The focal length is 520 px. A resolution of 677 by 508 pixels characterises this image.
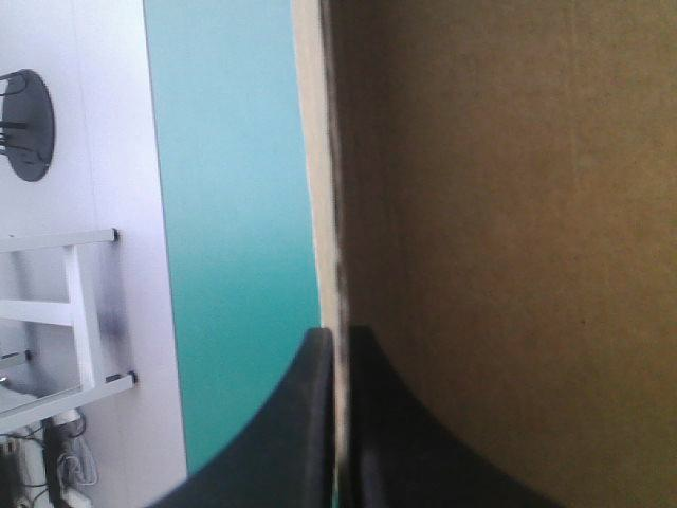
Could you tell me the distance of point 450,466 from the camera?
0.066 meters

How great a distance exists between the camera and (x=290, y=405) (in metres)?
0.084

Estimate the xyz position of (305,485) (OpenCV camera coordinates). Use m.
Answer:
(-0.003, 0.031, 0.063)

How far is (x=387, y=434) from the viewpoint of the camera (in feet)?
0.245

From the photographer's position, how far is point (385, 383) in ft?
0.297

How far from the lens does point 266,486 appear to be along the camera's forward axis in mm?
63

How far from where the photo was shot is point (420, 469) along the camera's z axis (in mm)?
66

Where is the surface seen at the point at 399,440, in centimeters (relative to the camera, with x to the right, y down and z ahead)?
(0.9, 3.0, 7.3)

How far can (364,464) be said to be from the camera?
0.069 metres

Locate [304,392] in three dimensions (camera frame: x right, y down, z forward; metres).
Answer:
(-0.005, 0.028, 0.088)

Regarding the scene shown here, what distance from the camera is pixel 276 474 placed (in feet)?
0.215

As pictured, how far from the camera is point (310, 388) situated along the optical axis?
0.291 ft
